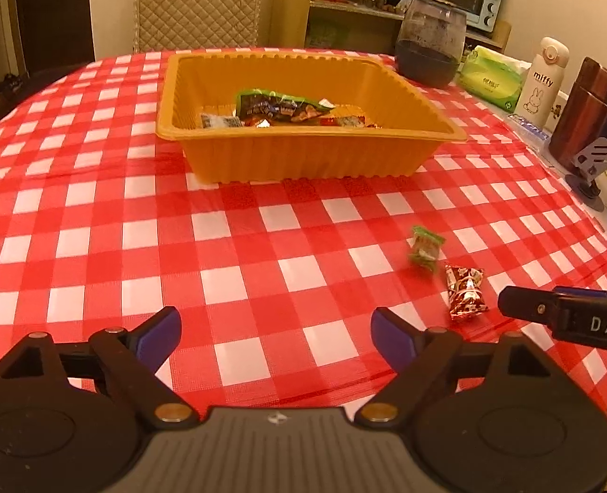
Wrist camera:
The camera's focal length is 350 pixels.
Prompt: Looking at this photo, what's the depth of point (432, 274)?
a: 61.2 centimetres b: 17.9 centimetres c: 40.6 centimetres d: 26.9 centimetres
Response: d

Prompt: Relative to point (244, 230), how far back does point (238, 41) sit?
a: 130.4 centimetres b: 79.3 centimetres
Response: b

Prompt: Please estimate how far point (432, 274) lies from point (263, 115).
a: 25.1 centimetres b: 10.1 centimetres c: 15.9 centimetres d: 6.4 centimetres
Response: a

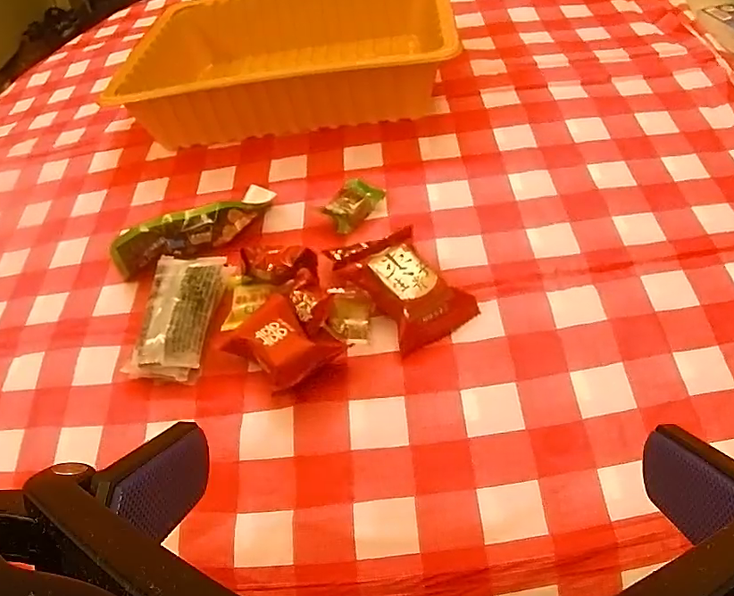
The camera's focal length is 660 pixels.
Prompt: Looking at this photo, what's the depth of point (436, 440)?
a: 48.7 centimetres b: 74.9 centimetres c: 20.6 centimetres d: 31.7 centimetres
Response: d

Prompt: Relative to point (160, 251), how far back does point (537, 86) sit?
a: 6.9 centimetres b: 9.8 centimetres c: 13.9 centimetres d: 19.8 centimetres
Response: b

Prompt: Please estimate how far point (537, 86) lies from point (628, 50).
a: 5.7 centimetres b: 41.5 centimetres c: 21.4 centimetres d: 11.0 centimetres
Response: d

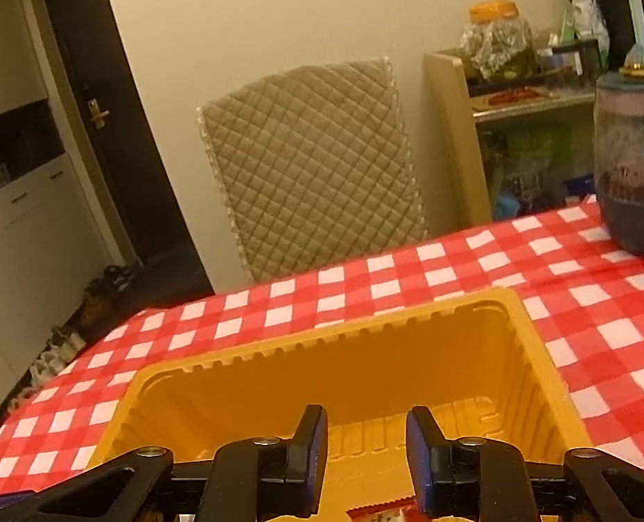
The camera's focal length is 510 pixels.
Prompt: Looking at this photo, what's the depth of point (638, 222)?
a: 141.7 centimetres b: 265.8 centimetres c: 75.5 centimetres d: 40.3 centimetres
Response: d

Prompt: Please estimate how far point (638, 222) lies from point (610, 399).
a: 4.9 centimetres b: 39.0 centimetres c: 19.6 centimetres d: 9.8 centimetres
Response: c

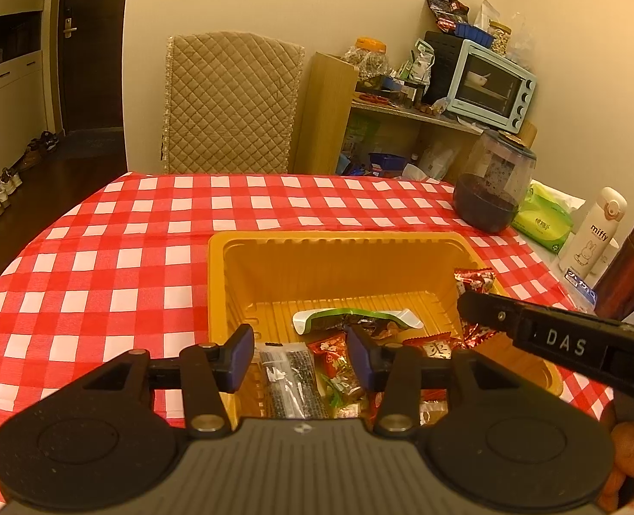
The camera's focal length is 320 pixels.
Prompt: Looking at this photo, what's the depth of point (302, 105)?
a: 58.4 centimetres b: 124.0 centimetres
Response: b

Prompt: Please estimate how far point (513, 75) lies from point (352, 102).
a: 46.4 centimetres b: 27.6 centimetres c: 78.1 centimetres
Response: c

